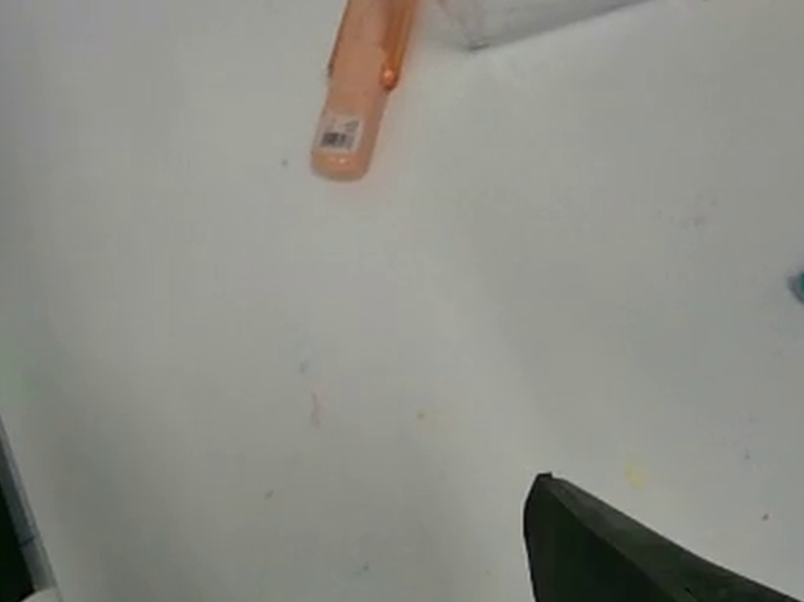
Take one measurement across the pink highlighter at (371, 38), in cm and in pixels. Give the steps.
Physical size ≈ 2.5 cm
Opposite edges: (341, 30), (405, 49)
Size in the image = √((405 - 341)² + (49 - 30)²) = 67 px
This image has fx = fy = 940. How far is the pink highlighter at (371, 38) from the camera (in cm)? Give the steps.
Depth = focal length · physical size / size in the image = 940 · 2.5 / 67 = 35.1 cm
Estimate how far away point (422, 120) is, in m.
0.341
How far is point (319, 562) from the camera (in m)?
0.326
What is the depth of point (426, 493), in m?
0.313
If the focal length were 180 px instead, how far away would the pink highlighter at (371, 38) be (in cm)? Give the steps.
Depth = focal length · physical size / size in the image = 180 · 2.5 / 67 = 6.7 cm
